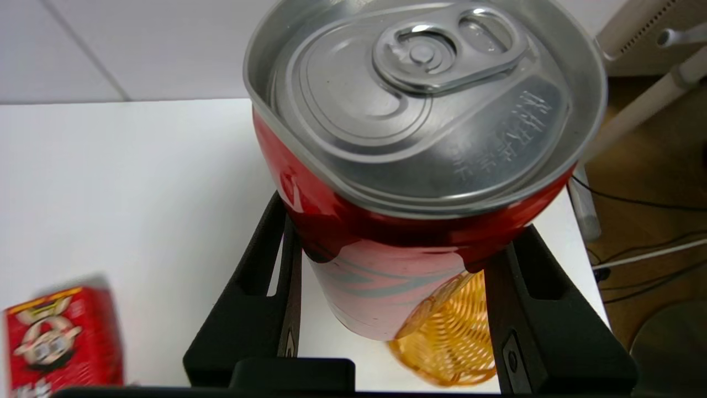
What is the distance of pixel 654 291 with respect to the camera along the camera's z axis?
40.42 inches

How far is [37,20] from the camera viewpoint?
25.0 centimetres

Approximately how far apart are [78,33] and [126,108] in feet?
0.264

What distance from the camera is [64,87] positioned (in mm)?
312

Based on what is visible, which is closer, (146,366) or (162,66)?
(146,366)

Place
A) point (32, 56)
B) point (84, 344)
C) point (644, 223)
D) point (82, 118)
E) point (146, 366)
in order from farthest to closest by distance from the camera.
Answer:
point (644, 223) → point (82, 118) → point (32, 56) → point (146, 366) → point (84, 344)

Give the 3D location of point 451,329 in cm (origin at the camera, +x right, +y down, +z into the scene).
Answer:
(6.5, 8.8, 24.5)

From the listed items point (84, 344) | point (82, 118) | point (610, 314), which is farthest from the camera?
point (610, 314)

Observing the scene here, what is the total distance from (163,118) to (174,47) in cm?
7.7

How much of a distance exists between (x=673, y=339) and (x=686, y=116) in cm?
79.8

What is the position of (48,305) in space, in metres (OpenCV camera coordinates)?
(-0.202, 0.069, 0.233)

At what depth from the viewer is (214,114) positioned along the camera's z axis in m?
0.337

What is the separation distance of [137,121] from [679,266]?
4.590ft

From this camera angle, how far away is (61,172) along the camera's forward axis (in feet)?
1.008

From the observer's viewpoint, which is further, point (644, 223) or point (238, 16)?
point (644, 223)

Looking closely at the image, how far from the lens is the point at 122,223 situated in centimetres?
29.3

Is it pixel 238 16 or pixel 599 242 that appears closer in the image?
pixel 238 16

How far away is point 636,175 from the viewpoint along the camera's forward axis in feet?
3.832

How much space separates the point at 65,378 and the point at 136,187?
0.149m

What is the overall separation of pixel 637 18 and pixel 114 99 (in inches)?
51.09

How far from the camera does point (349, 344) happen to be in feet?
0.877

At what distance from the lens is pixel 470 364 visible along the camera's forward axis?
23.7 centimetres

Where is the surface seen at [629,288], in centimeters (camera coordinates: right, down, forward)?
(79.0, 25.1, 102.6)
